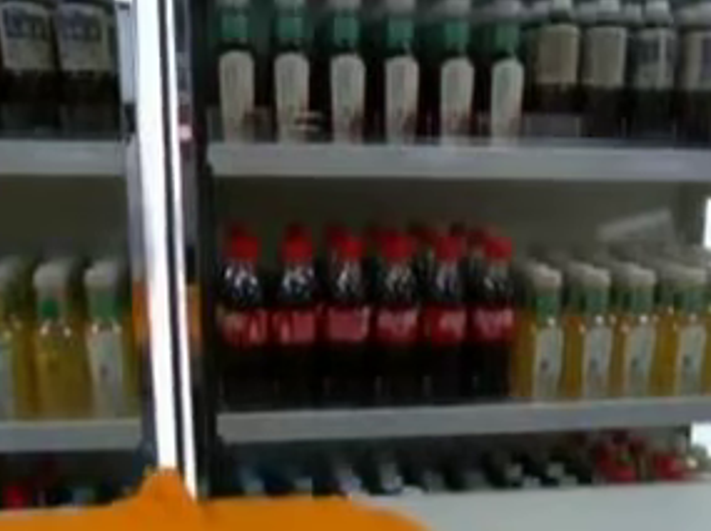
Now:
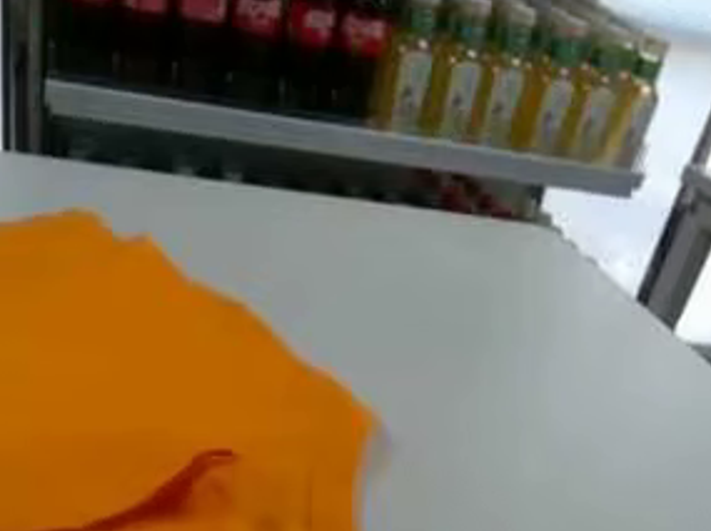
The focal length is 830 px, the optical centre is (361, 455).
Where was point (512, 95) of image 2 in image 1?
[646, 348]
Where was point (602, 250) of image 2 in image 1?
out of view
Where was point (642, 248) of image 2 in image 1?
out of view
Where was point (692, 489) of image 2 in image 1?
out of view
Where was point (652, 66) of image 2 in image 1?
out of view
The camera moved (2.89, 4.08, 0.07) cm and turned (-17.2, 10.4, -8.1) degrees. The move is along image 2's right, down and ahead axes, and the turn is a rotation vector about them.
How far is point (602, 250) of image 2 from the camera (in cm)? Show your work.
Match in image 1: out of view, so can't triangulate
Depth by eye: about 195.9 cm
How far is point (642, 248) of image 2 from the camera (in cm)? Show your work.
Match in image 1: out of view, so can't triangulate
Depth by eye: about 198.8 cm
